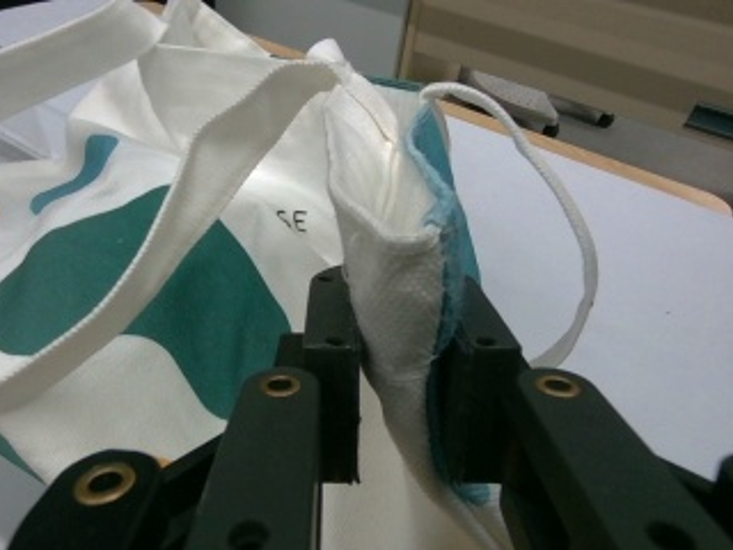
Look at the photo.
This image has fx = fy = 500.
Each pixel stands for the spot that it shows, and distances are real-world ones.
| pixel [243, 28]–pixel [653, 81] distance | 49.9 inches |
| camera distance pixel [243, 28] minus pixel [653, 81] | 16.6 inches |
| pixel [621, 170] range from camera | 19.9 inches |
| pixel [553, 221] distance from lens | 15.2 inches |
